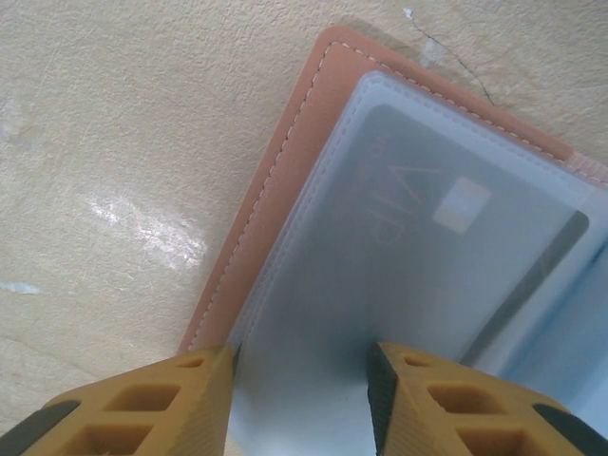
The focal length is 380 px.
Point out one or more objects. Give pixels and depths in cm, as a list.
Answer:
- pale sleeve (313, 323): 9.3 cm
- holder (275, 181): 8.8 cm
- card (446, 247): 8.6 cm

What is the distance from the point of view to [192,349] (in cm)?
10.3

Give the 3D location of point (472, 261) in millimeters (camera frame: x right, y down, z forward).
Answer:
(39, 8, 86)

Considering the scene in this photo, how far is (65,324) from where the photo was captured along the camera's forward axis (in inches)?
4.12

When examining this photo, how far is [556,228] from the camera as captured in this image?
0.08 meters

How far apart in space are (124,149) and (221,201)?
0.03m

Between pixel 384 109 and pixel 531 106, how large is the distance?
32 millimetres

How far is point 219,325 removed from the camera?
99 millimetres

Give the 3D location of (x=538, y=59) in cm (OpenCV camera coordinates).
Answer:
(4.9, -3.5, 7.8)

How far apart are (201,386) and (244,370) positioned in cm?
2.9

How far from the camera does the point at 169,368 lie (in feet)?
0.25

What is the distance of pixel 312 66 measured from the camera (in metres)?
0.08

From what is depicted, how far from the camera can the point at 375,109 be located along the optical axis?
80mm

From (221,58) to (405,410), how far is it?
0.08 metres

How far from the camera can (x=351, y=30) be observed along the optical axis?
79 millimetres
